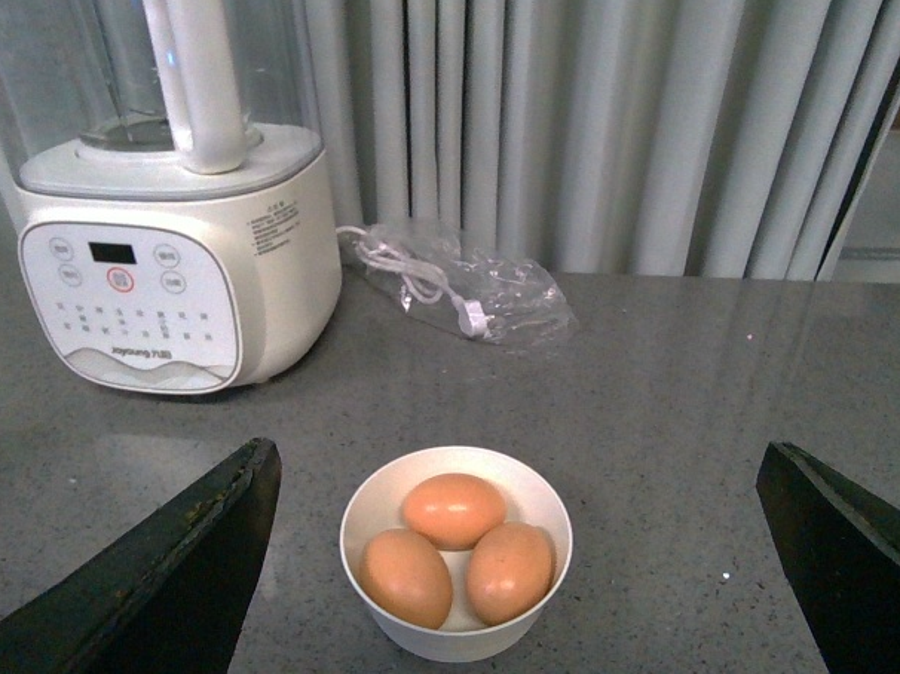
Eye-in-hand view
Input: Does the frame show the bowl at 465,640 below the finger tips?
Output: Yep
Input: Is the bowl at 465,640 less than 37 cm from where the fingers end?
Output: Yep
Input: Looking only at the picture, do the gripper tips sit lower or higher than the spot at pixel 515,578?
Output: Higher
